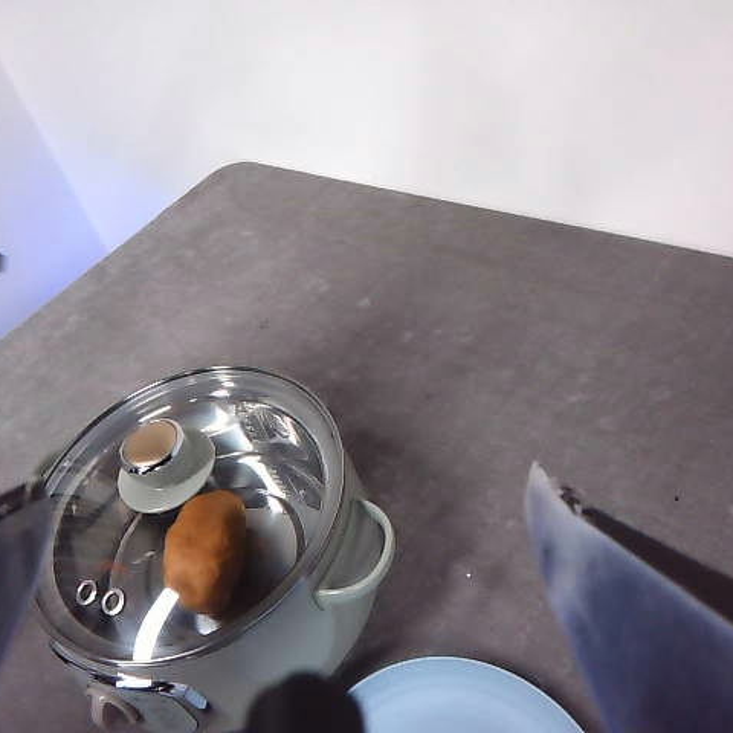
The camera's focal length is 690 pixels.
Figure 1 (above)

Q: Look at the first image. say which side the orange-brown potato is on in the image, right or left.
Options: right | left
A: left
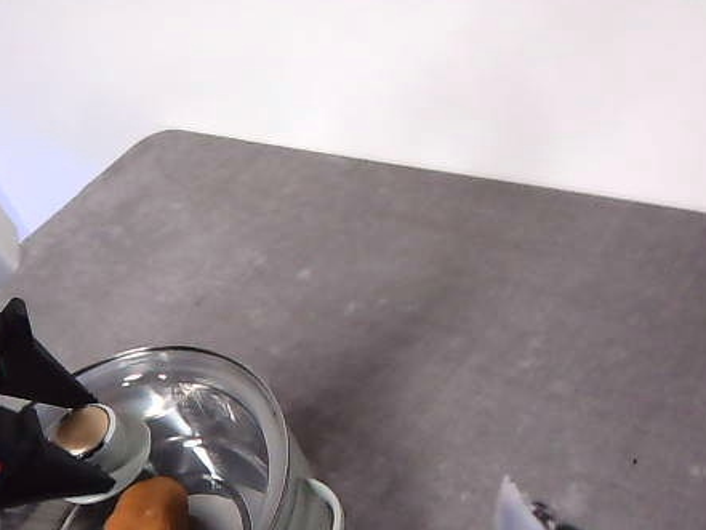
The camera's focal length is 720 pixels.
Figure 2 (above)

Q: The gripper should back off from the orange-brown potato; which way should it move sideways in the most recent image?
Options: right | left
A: right
